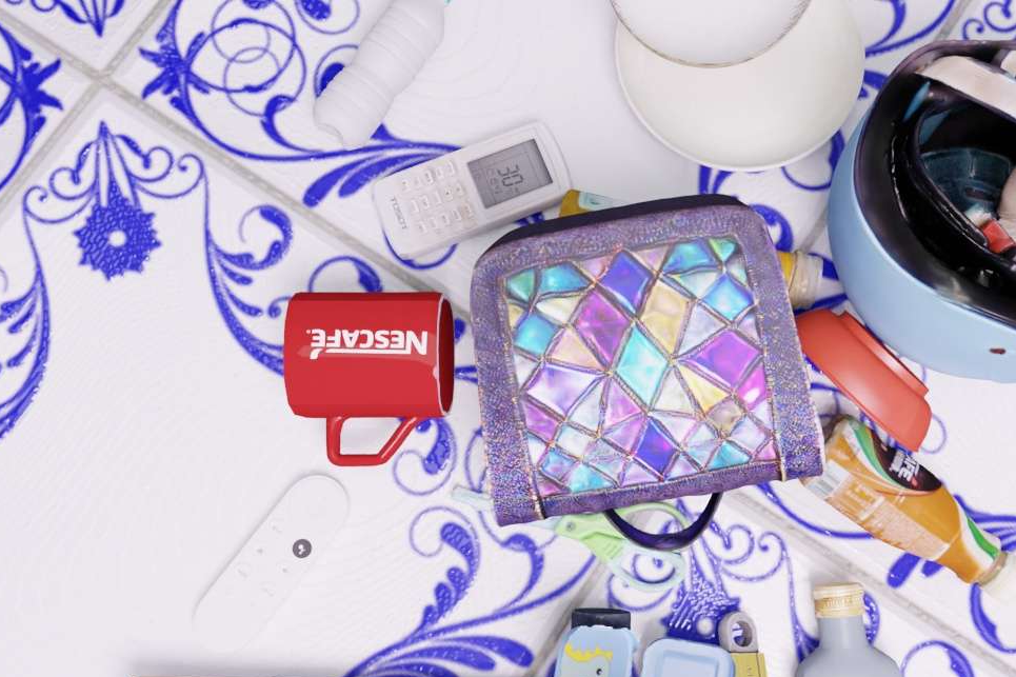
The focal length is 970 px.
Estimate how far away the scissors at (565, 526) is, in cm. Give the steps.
Edges: (453, 497), (685, 517)
Physical size across the view ≈ 16.2 cm
Apparent size = √((685 - 453)² + (517 - 497)²) = 233 px
Depth = focal length × physical size / apparent size = 970 × 16.2 / 233 = 67.4 cm
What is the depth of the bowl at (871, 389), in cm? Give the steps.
Edges: (799, 315), (925, 437)
Physical size across the view ≈ 11.6 cm
Apparent size = √((925 - 799)² + (437 - 315)²) = 175 px
Depth = focal length × physical size / apparent size = 970 × 11.6 / 175 = 64.3 cm
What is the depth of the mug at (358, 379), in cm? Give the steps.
Edges: (368, 292), (368, 466)
Physical size across the view ≈ 11.6 cm
Apparent size = 466 - 292 = 174 px
Depth = focal length × physical size / apparent size = 970 × 11.6 / 174 = 64.7 cm
